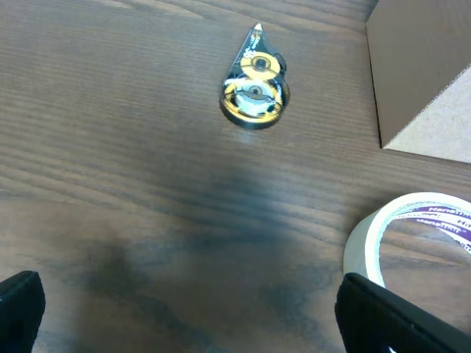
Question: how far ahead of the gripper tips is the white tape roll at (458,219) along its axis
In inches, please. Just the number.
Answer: 3.0

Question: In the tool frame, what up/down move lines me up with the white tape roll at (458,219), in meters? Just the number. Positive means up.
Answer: -0.026

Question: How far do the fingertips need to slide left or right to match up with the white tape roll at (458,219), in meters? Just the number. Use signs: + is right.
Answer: 0.151

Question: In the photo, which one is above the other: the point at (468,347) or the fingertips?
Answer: the fingertips

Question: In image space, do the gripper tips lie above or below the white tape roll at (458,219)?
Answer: below

